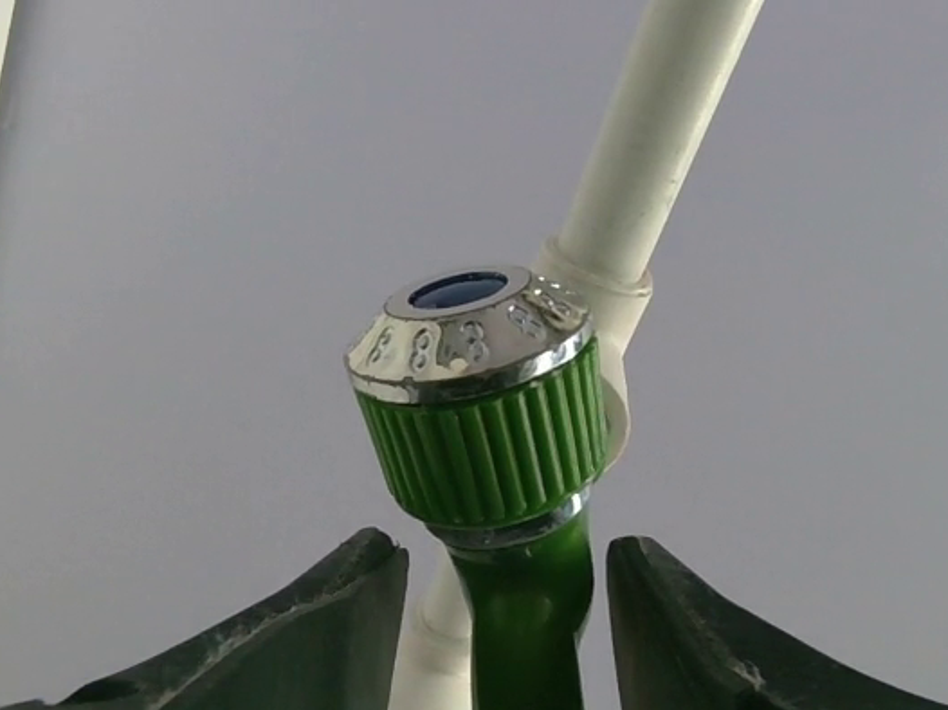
depth reading for the white plastic pipe at (x=662, y=109) (cm) ... 18
the white plastic pipe at (x=662, y=109) left-right relation to gripper ... right
